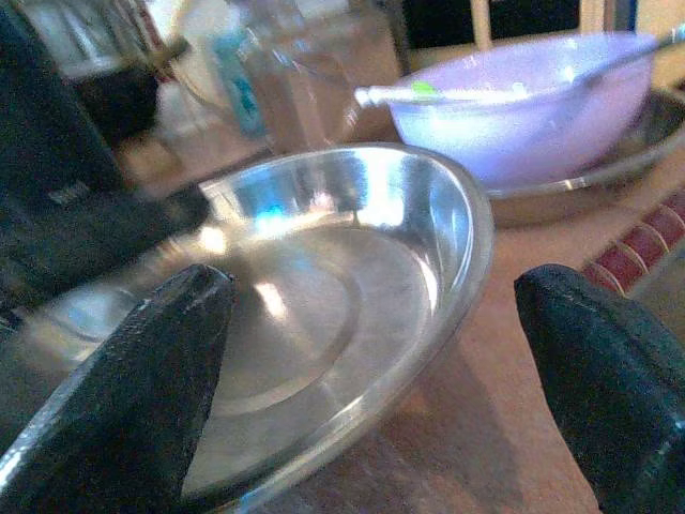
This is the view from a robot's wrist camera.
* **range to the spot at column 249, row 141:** 59.9cm
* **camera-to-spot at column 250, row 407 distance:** 13.9cm
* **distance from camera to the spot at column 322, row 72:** 34.4cm
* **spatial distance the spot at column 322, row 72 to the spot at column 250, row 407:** 28.3cm
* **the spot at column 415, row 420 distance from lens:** 14.1cm
